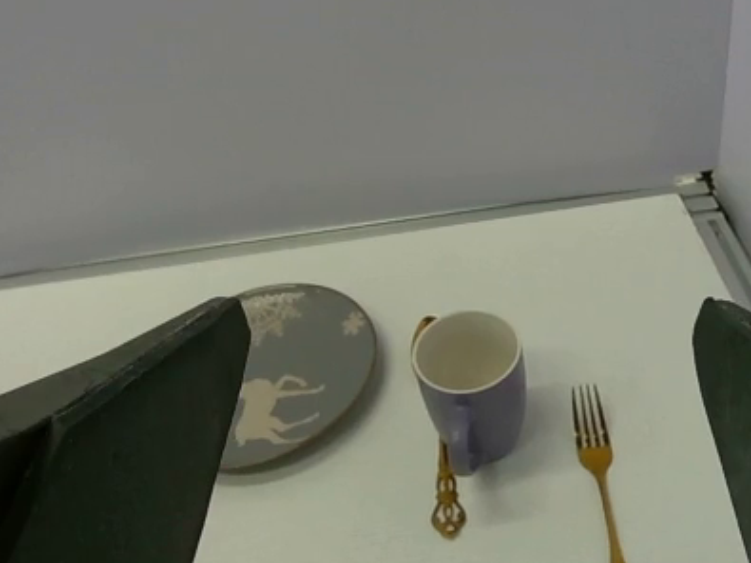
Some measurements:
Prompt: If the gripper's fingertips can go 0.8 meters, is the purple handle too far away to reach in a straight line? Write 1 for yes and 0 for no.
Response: 0

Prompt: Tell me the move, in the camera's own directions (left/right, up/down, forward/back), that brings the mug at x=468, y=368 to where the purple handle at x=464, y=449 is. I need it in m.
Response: 0.003 meters left, 0.043 meters down, 0.063 meters back.

